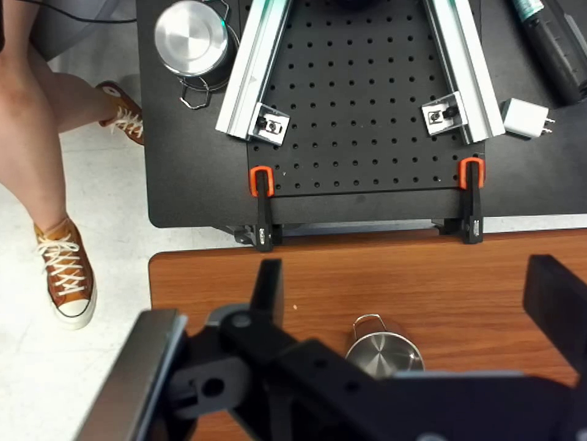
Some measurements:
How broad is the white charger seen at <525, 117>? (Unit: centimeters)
About 5.5 cm
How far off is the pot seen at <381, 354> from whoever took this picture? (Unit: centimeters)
About 57.3 cm
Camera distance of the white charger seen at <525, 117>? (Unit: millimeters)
About 564 mm
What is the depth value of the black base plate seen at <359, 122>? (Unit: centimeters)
About 58.0 cm
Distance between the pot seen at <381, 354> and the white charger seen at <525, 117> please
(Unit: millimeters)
About 349 mm
